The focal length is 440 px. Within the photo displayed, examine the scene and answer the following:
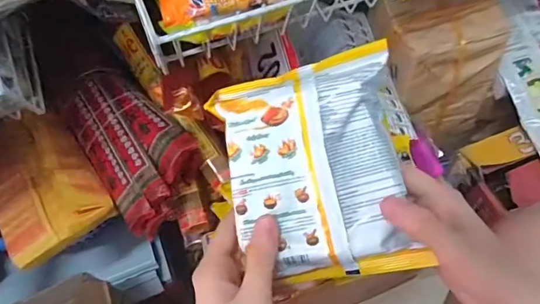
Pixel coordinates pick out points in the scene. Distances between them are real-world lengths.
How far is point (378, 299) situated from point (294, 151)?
2.426ft

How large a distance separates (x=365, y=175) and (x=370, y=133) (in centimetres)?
2.7

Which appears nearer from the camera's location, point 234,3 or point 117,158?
point 234,3

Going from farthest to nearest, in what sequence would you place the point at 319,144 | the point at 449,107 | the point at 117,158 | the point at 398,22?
the point at 449,107 → the point at 398,22 → the point at 117,158 → the point at 319,144

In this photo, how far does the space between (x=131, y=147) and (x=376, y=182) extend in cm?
38.0

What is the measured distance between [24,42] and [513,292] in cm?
54.2

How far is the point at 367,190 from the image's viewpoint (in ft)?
0.93

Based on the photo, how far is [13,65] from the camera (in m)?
0.44

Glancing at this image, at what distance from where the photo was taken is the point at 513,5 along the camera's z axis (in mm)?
712

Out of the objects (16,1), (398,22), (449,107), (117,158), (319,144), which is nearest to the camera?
(319,144)

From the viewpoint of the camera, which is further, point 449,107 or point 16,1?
point 449,107

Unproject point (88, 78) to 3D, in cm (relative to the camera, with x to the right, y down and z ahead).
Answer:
(-25.5, -10.3, 61.6)

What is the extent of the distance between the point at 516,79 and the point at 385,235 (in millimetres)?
532

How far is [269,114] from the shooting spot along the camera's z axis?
0.29 m

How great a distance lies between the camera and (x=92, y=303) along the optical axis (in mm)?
577

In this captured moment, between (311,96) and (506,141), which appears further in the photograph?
(506,141)

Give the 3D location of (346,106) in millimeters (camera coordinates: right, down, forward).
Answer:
(49, -29, 283)

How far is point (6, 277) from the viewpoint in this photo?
756 mm

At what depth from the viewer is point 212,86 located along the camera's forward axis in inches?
22.92

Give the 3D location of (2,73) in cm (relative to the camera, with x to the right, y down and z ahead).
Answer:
(-25.8, -7.5, 42.3)

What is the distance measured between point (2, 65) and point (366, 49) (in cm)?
35.0

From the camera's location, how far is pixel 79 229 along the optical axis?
1.873ft

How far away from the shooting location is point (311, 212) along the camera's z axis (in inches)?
11.22
